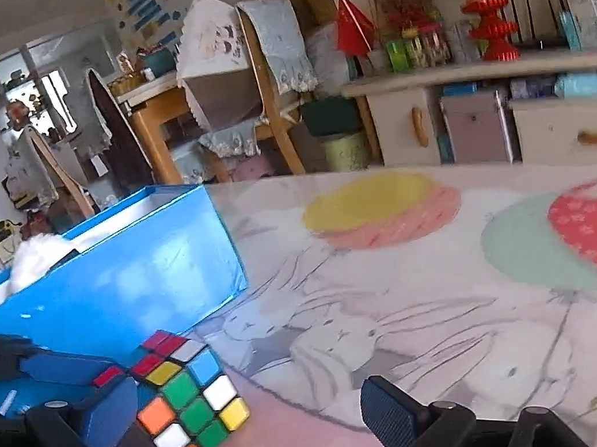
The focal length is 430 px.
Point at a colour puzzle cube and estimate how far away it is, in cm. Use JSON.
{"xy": [190, 406], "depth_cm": 20.1}
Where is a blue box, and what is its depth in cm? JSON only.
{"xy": [159, 260], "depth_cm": 31.4}
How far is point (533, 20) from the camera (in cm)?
99.2
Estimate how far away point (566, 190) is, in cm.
28.3
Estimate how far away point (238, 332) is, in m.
0.308
